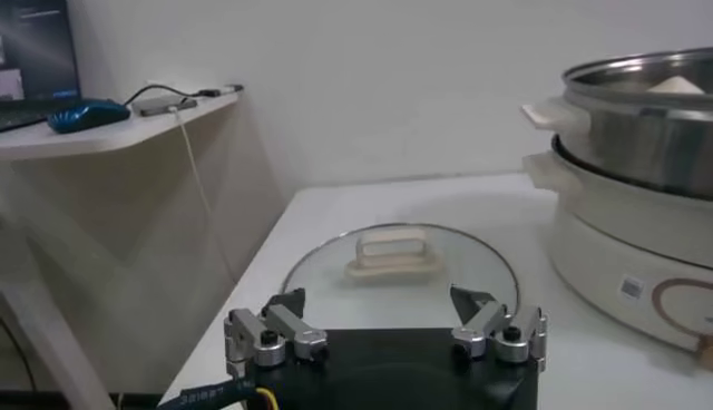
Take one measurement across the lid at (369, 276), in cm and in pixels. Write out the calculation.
True size ≈ 28.4 cm
Endpoints: (287, 276), (514, 276)
Apparent size = 514 − 287 = 227 px
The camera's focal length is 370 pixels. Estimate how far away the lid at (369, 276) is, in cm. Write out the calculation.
Depth = focal length × true size / apparent size = 370 × 28.4 / 227 = 46.3 cm
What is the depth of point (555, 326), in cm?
35.6
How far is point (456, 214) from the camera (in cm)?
59.1
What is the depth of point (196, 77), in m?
0.723
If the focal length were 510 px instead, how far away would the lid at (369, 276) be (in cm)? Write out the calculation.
Depth = focal length × true size / apparent size = 510 × 28.4 / 227 = 63.8 cm
